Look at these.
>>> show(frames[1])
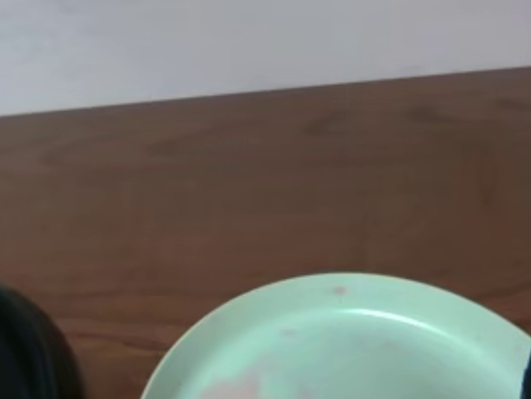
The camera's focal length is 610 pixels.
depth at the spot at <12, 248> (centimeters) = 43.3
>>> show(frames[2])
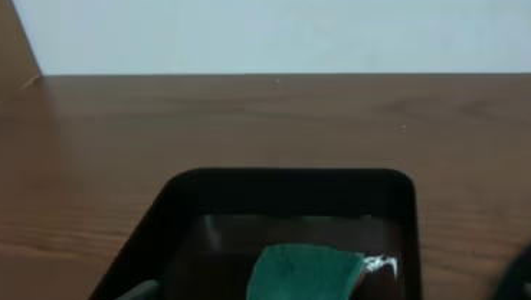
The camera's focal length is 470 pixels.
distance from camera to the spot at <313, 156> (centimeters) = 45.6
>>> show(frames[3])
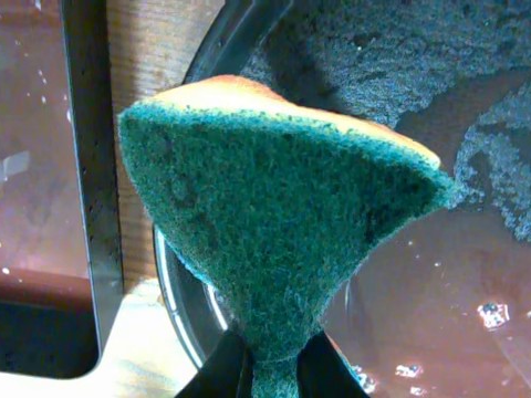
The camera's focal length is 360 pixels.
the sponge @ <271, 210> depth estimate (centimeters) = 6.8
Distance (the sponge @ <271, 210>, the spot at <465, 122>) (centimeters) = 12.9
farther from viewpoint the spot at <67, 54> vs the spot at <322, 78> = spot at <322, 78>
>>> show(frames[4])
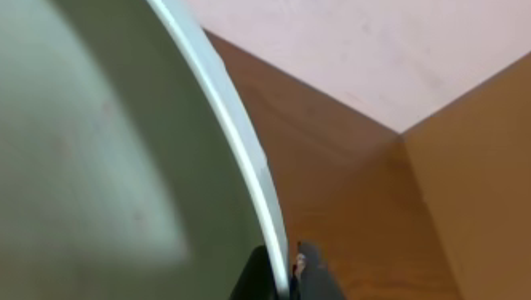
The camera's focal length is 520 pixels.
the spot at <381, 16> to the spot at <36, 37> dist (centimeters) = 66.6
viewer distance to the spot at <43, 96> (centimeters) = 11.8
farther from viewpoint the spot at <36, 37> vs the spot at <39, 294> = spot at <39, 294>
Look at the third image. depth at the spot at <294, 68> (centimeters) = 15.1
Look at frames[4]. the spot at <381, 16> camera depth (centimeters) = 72.2
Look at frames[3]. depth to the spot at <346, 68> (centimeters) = 15.0
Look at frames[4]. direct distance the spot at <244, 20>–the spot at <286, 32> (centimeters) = 7.0
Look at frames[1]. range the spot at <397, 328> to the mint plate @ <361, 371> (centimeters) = 3.2
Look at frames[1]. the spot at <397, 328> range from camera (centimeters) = 31.9
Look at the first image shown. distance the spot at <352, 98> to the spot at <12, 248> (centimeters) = 34.4
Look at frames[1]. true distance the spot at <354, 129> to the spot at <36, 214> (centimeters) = 27.8
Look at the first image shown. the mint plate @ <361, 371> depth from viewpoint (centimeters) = 30.2
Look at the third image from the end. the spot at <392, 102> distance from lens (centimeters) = 52.4
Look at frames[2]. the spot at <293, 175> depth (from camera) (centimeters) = 36.9
